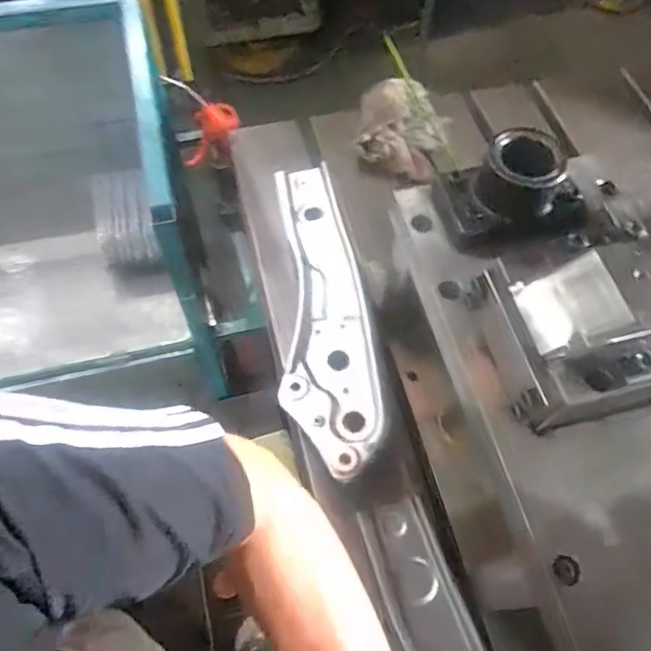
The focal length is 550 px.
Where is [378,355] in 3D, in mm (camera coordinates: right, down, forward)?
(65, 37, 681)

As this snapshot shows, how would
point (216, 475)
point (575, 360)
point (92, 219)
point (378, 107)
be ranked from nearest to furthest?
point (216, 475), point (575, 360), point (378, 107), point (92, 219)

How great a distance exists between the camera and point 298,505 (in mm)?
354

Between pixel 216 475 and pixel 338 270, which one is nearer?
pixel 216 475

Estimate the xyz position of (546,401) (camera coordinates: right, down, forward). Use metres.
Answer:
(0.160, 0.055, 0.399)

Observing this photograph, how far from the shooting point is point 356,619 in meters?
0.329

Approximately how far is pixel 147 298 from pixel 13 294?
320 millimetres

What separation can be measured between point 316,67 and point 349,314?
6.378 ft

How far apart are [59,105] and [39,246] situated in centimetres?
33.3

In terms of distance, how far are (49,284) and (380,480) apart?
0.980 m

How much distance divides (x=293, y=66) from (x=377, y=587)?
2.139 metres

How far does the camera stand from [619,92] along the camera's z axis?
0.973m

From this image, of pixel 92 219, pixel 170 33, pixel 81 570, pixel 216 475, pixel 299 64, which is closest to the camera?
pixel 81 570

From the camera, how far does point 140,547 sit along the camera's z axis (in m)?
0.259

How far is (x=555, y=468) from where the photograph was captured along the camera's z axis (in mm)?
452

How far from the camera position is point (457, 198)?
519 millimetres

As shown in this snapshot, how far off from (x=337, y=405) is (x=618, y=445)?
0.277 meters

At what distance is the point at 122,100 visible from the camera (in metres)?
1.310

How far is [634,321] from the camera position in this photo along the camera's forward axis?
14.63 inches

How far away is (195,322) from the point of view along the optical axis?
122.1cm

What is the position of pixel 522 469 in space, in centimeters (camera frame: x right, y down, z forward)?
(16.3, 11.9, 45.9)

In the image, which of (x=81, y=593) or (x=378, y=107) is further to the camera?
(x=378, y=107)

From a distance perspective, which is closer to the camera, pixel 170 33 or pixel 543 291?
pixel 543 291
